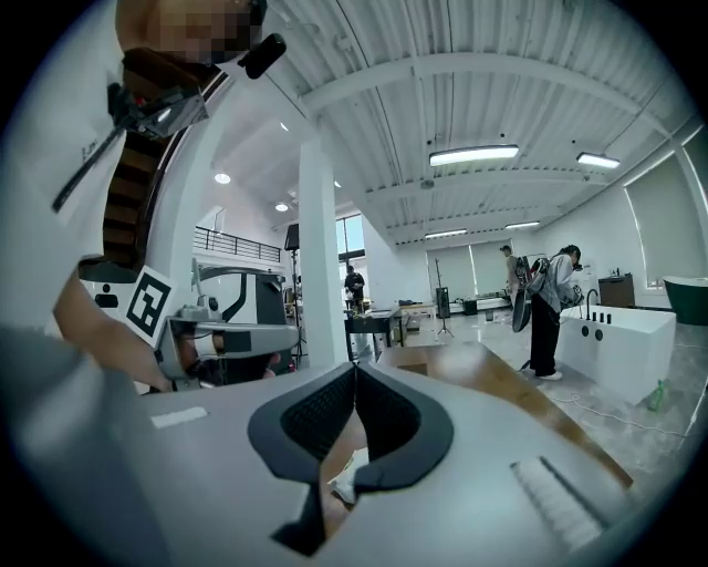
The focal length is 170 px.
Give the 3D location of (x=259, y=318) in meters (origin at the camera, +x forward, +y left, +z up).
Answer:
(1.061, 0.690, -0.267)

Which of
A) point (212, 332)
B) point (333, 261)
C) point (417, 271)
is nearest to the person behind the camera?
point (212, 332)

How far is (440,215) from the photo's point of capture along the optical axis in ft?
12.45

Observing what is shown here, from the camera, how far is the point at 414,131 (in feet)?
4.96

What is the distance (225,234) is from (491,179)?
7784mm

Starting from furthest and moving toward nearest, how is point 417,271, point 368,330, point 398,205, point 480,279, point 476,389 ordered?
point 417,271 > point 480,279 > point 398,205 > point 368,330 > point 476,389

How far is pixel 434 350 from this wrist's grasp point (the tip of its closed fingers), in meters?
0.95

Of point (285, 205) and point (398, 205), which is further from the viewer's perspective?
point (285, 205)

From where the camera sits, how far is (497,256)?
4.33 meters

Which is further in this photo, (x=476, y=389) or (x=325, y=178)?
(x=325, y=178)

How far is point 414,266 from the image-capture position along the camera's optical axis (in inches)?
224.58

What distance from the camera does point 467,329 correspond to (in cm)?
337.5

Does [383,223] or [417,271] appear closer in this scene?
[383,223]

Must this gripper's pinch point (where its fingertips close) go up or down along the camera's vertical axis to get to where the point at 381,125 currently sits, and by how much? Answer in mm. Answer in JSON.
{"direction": "up", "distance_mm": 1791}

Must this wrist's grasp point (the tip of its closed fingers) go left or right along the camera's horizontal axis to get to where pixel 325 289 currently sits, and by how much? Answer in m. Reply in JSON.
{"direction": "left", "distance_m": 0.214}

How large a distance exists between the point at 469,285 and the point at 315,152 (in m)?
5.40

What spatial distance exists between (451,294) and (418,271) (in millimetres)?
1351

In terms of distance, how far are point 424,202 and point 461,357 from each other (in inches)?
131.59

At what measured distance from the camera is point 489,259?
174.54 inches

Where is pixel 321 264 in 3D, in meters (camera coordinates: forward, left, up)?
(1.171, 0.258, 0.117)

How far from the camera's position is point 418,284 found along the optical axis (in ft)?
18.49

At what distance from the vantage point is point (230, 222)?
213.17 inches

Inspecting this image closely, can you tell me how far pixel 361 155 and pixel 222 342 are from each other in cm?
252.9

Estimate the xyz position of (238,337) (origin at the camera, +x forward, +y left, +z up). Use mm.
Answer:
(127, 107, -51)

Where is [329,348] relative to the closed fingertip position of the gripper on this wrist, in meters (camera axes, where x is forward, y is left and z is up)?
(1.010, 0.192, -0.425)

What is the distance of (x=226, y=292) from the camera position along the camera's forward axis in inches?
35.33

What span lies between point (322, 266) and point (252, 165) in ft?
16.38
